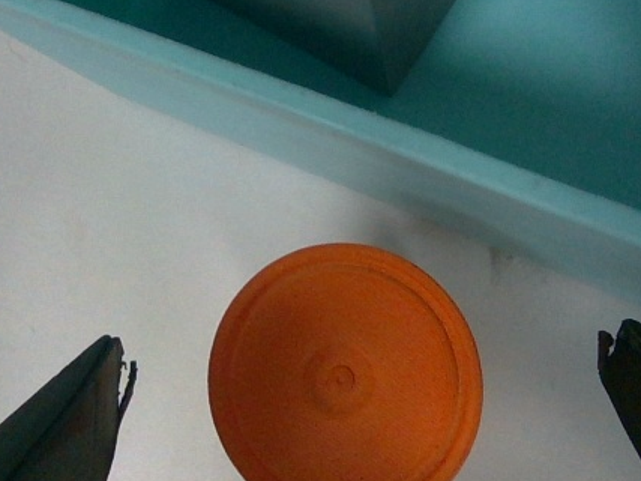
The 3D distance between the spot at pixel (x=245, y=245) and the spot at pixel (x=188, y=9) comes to 8.4 cm.
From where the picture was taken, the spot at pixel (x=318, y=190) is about 18.8 cm away.
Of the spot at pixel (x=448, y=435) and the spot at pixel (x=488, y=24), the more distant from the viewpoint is the spot at pixel (x=488, y=24).
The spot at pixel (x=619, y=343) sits 10.2 cm from the camera.
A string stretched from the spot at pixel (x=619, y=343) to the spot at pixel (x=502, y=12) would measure 11.9 cm.
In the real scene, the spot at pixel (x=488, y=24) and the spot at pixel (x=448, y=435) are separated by 13.2 cm, point to point.
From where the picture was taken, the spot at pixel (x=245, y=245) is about 18.9 cm away.
